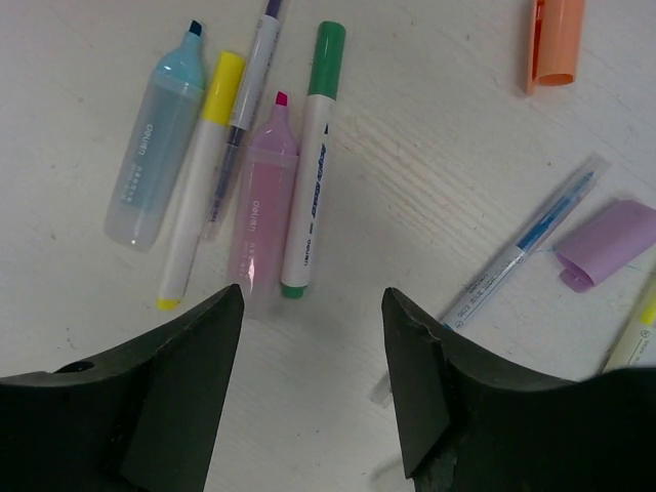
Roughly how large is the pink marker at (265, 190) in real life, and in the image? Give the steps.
Real size: about 10.2 cm
Edges: (247, 310), (281, 92)
Size in pixels = sqrt((281 - 247)^2 + (310 - 92)^2) = 221 px
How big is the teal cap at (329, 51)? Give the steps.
Real size: about 3.0 cm
Edges: (322, 95), (334, 23)
Size in pixels = sqrt((334 - 322)^2 + (95 - 23)^2) = 73 px
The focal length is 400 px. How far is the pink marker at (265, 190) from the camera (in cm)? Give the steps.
Distance = focal length * real size / size in pixels = 400 * 10.2 / 221 = 18.5 cm
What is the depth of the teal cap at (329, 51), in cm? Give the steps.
Distance = focal length * real size / size in pixels = 400 * 3.0 / 73 = 16.4 cm
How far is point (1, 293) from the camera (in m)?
0.205
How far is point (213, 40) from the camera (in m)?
0.178
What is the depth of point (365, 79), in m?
0.179
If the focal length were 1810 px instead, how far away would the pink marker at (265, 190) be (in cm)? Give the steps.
Distance = focal length * real size / size in pixels = 1810 * 10.2 / 221 = 83.5 cm
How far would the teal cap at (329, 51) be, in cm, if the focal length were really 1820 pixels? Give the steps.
Distance = focal length * real size / size in pixels = 1820 * 3.0 / 73 = 74.8 cm
